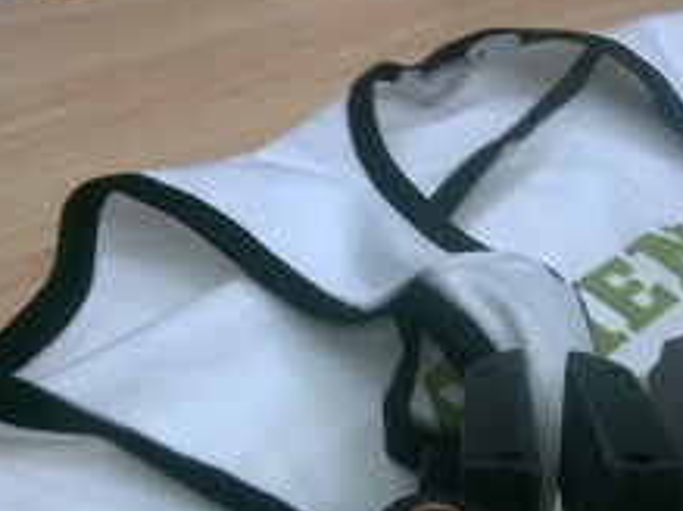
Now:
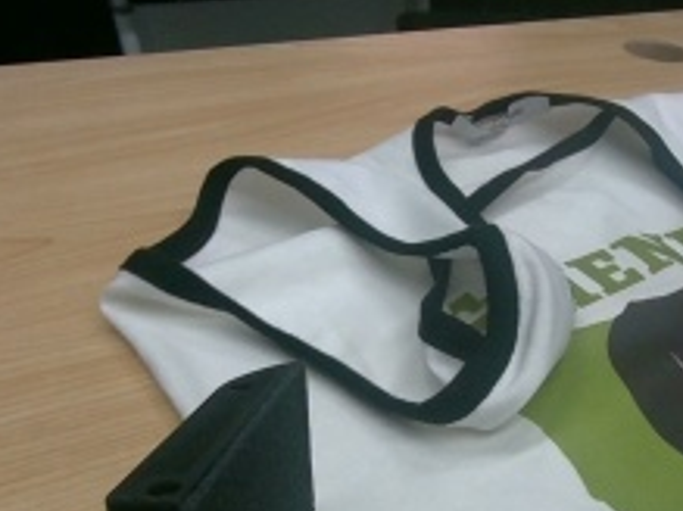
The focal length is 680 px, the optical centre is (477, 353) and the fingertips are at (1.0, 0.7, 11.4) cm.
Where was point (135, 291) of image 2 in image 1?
out of view
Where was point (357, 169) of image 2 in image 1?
[273, 172]
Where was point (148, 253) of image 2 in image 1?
out of view
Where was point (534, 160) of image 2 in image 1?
[514, 129]
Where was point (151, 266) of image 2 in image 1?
out of view
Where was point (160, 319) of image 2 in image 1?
[12, 461]
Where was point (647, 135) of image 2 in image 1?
[647, 77]
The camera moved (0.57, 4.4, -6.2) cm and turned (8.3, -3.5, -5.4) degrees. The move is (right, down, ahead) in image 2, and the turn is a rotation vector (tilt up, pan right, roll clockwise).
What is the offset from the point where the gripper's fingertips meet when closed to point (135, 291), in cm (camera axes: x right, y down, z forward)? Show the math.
Match in image 1: out of view, so can't triangulate
Depth ≈ 20.1 cm
Right of the camera = (x − centre x) × depth ÷ focal length = (135 − 477) × 20.1 ÷ 680 = -10.1 cm
Down from the camera = (y − centre y) × depth ÷ focal length = (291 − 353) × 20.1 ÷ 680 = -1.8 cm
From the fingertips = (right, down, depth) − fingertips = (-10.1, -1.8, 20.1) − (1.0, 0.7, 11.4) = (-11.1, -2.5, 8.7) cm
Between the fingers? no
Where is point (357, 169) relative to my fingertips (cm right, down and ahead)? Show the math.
Match in image 1: (273, 172)
Lens distortion: small
With the camera's turn undone = (273, 172) rotated by (-8.3, 3.5, 5.4) degrees = (335, 261)
Shift in y = 261 − 169 = 92 px
Pixels from centre = 261 − 353 = -92 px
Depth = (focal length × move down − pixels from centre × move ahead) ÷ shift = (680 × 4.4 − (-92) × (-6.2)) ÷ 92 = (2992 − 570.4) ÷ 92 = 2421.6 ÷ 92 = 26.3 cm
Right of the camera = (x − centre x) × depth ÷ focal length = (357 − 477) × 26.3 ÷ 680 = -4.6 cm
Down from the camera = (y − centre y) × depth ÷ focal length = (169 − 353) × 26.3 ÷ 680 = -7.1 cm
From the fingertips = (right, down, depth) − fingertips = (-4.6, -7.1, 26.3) − (1.0, 0.7, 11.4) = (-5.6, -7.8, 14.9) cm
Between the fingers? no
